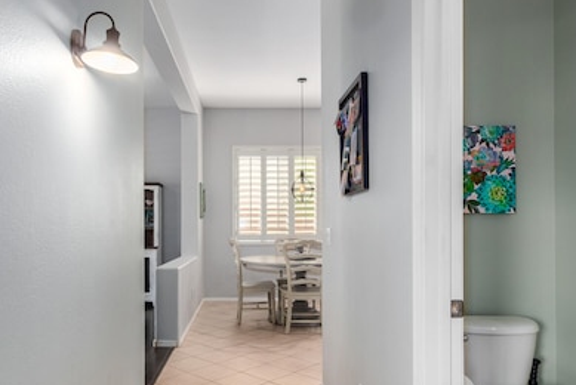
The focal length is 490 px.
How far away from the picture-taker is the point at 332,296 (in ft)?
10.1

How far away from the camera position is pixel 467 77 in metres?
2.69

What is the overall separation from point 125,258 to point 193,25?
99.5 inches

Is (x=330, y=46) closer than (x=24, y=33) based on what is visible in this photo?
No

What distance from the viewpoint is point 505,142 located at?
2.68 meters

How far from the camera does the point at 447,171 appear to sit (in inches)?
64.9

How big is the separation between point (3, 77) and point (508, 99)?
2407mm

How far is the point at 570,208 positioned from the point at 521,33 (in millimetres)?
918

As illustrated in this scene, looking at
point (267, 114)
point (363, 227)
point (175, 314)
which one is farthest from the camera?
point (267, 114)

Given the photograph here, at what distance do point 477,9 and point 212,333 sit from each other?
12.5 feet

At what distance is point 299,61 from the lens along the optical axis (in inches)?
206

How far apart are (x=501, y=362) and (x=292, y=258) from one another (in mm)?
3110

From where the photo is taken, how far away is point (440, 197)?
1.64 meters

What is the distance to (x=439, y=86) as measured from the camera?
165 cm

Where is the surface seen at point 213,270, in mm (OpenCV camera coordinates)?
(-1087, 1133, 7066)

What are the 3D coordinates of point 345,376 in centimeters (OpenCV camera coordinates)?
(30, 98, 265)

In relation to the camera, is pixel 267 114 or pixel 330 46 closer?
pixel 330 46

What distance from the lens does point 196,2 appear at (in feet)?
12.4

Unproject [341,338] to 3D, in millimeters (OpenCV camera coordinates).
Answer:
(288, 815, 2782)

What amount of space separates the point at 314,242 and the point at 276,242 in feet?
4.19

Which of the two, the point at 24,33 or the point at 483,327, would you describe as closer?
the point at 24,33

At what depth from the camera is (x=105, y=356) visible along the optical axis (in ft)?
6.73

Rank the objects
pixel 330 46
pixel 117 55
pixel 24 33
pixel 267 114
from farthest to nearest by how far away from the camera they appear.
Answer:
pixel 267 114, pixel 330 46, pixel 117 55, pixel 24 33
